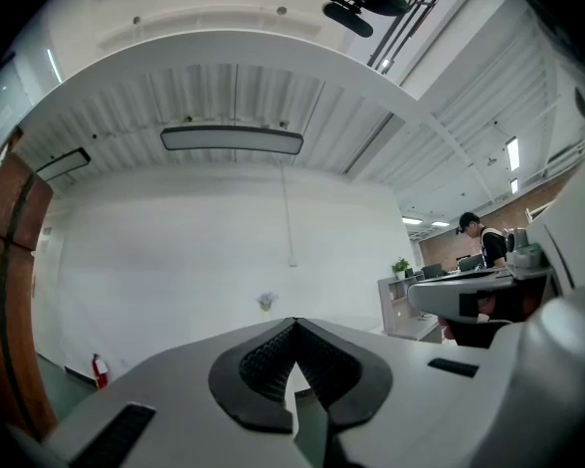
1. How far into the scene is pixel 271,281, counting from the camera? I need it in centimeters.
The camera is 132.0 centimeters from pixel 271,281.
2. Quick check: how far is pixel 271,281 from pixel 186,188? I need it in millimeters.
It's about 1368 millimeters.
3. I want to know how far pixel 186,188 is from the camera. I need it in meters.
About 1.452 meters.
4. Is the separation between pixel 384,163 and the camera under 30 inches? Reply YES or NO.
NO.
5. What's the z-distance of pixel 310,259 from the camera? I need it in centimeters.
It's roughly 150.2 centimeters from the lens.
